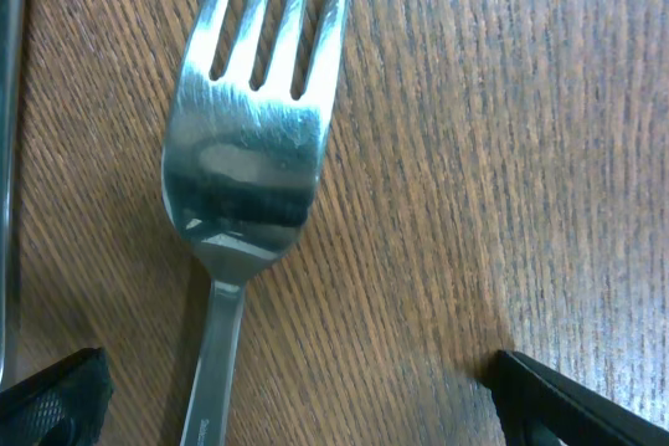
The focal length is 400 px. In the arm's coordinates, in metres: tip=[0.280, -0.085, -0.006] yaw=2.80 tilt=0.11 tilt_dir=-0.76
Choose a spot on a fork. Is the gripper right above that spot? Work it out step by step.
Fork: pixel (246, 134)
Where the gripper would land: (298, 351)
Error right in the image: about -0.010 m
Error up in the image: about 0.055 m
Image right, in the arm's axes = (cos(yaw), sin(yaw)) = (cos(2.80), sin(2.80)) = (-0.942, 0.335)
Image up, in the arm's axes = (-sin(yaw), cos(yaw)) = (-0.335, -0.942)
Move = error right * image right + error up * image up = -0.010 * (-0.942, 0.335) + 0.055 * (-0.335, -0.942) = (-0.009, -0.055) m
Goal = tip + move = (0.280, -0.085) + (-0.009, -0.055) = (0.271, -0.140) m
Length of the move = sqrt((-0.009)^2 + (-0.055)^2) = 0.056 m
Lined up (within 0.02 m)? 0.056 >= 0.02, so no
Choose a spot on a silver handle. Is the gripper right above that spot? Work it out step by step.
Silver handle: pixel (207, 410)
Where the gripper would land: (298, 351)
Error right in the image: about -0.023 m
Error up in the image: about -0.017 m
Image right, in the arm's axes = (cos(yaw), sin(yaw)) = (cos(2.80), sin(2.80)) = (-0.942, 0.335)
Image up, in the arm's axes = (-sin(yaw), cos(yaw)) = (-0.335, -0.942)
Move = error right * image right + error up * image up = -0.023 * (-0.942, 0.335) + (-0.017) * (-0.335, -0.942) = (0.027, 0.008) m
Goal = tip + move = (0.280, -0.085) + (0.027, 0.008) = (0.307, -0.077) m
Length of the move = sqrt(0.027^2 + 0.008^2) = 0.028 m
Lined up (within 0.02 m)? 0.028 >= 0.02, so no
